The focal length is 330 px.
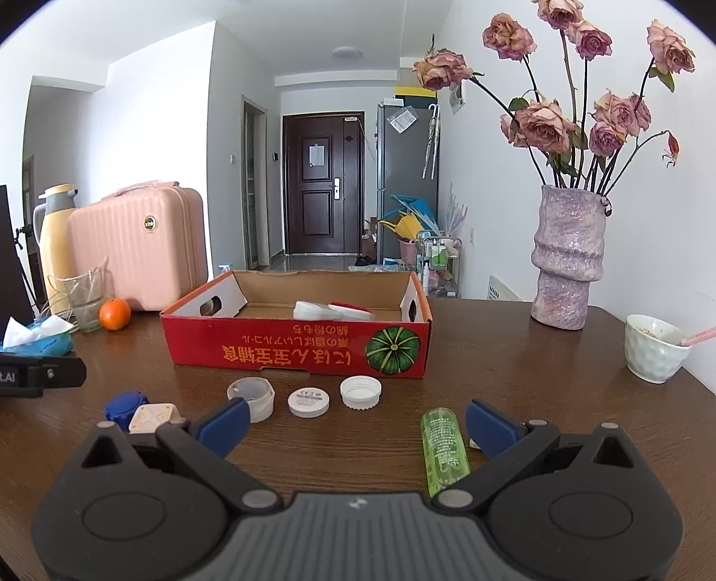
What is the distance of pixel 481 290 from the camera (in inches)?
64.31

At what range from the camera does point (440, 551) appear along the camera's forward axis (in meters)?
0.04

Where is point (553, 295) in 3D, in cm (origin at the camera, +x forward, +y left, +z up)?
(49.9, -33.2, 4.7)

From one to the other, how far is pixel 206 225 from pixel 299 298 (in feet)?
8.07

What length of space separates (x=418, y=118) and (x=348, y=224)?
2.25m

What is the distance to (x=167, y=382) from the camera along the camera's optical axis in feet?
1.15

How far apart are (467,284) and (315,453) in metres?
1.79

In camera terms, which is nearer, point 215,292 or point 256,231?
point 215,292

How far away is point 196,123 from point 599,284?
2.99 metres

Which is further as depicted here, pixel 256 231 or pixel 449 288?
pixel 256 231

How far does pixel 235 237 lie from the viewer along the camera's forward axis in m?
3.23

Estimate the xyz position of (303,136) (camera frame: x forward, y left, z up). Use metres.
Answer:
(4.191, 0.804, 2.668)

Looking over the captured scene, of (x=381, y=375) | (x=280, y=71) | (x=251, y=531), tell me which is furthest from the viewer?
(x=280, y=71)

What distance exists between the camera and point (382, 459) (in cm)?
25.7

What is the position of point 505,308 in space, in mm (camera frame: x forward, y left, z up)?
(596, -280, 27)

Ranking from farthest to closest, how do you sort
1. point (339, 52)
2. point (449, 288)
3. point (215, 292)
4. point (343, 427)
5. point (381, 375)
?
point (339, 52)
point (449, 288)
point (215, 292)
point (381, 375)
point (343, 427)

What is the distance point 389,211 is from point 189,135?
1.94 m

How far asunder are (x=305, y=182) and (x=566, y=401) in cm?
476.0

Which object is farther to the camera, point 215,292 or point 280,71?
point 280,71

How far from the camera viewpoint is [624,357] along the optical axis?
0.40 meters

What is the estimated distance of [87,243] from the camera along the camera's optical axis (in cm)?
48.9

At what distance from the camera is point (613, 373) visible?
0.36 m

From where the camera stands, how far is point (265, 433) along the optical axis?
0.933 feet
